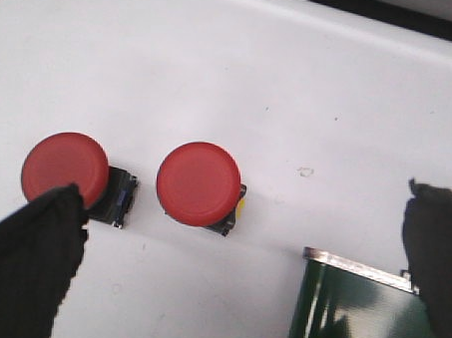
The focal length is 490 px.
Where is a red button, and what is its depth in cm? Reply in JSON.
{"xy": [68, 158], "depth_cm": 22.1}
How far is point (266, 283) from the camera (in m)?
0.273
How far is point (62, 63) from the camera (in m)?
0.318
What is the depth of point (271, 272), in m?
0.275
